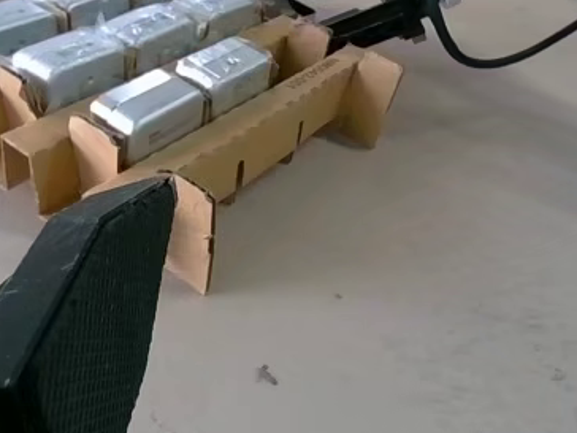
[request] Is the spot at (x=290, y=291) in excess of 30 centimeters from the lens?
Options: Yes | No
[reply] No
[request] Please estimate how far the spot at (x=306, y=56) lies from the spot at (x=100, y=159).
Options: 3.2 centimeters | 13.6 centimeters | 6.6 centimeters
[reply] 13.6 centimeters
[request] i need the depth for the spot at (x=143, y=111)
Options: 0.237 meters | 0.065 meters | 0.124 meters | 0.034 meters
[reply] 0.237 meters
